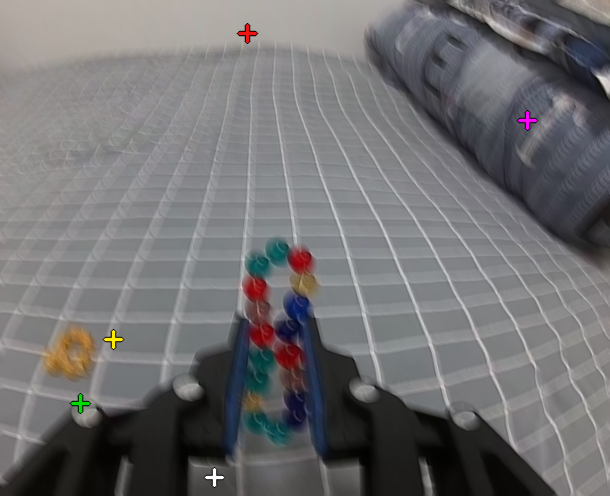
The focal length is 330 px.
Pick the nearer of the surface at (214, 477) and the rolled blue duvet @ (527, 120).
The surface at (214, 477) sits closer.

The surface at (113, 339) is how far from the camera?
About 20.9 cm from the camera.

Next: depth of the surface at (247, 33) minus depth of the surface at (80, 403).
Roughly 68.9 cm farther from the camera.

